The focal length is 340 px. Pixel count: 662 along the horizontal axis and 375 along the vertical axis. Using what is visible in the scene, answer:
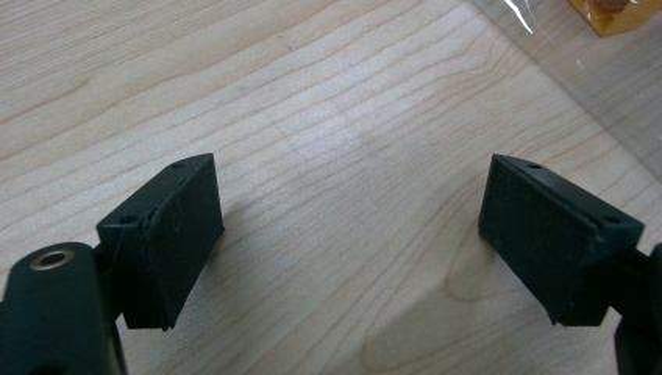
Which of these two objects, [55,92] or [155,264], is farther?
[55,92]

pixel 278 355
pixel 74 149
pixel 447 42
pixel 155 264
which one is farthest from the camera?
pixel 447 42

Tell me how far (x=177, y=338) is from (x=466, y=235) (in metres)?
0.09

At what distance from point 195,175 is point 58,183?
62 millimetres

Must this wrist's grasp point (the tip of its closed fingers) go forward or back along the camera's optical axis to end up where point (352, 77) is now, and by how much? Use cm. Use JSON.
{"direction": "forward", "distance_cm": 1.8}

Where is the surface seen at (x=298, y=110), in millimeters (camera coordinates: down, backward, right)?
(-27, -119, -11)

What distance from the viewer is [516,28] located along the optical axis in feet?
0.45

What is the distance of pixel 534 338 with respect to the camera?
0.09 meters

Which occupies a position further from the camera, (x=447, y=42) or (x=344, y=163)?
(x=447, y=42)

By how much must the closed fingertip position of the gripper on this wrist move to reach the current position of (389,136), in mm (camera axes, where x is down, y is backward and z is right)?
(-13, -8, 15)

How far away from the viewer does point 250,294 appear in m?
0.10

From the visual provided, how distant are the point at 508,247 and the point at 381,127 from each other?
2.20 inches

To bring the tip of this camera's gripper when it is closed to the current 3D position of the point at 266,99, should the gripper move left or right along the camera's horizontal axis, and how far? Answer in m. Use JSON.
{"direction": "left", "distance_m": 0.028}

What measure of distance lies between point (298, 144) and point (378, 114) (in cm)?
3.0

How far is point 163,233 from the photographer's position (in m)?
0.06

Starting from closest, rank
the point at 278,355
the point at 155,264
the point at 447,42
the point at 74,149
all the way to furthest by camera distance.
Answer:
the point at 155,264 → the point at 278,355 → the point at 74,149 → the point at 447,42

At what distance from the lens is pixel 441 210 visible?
106mm

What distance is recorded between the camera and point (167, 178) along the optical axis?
0.243ft

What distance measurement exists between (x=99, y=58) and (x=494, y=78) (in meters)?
0.15

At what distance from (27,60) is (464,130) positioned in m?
0.16

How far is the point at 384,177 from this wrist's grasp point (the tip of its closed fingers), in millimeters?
13

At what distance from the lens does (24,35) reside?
131 millimetres

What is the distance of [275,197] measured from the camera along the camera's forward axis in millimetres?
106

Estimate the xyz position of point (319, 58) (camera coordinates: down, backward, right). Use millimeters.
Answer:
(-49, -128, -5)

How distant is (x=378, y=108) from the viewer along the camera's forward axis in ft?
0.39

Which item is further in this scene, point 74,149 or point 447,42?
point 447,42

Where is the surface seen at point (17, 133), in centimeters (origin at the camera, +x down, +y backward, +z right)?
(-1.8, -11.3, -10.5)
